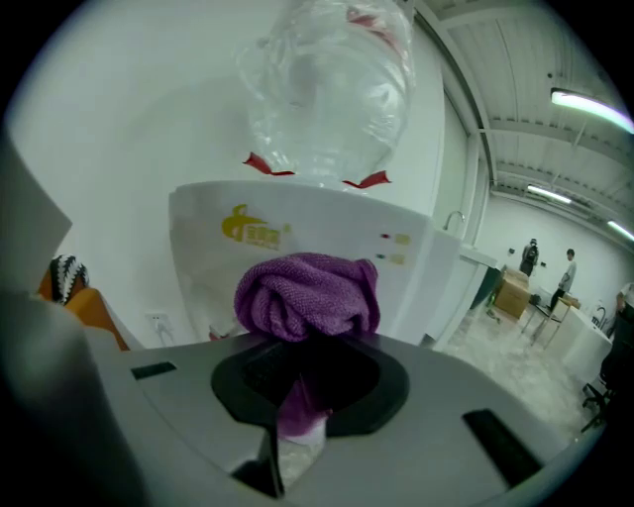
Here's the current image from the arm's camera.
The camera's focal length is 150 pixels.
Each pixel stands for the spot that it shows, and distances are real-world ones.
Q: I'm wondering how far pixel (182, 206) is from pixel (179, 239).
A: approximately 39 mm
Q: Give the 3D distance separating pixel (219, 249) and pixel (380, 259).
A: approximately 130 mm
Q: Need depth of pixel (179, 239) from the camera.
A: approximately 136 mm
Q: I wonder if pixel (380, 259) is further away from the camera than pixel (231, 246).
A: nope
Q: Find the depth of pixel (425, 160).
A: approximately 782 mm
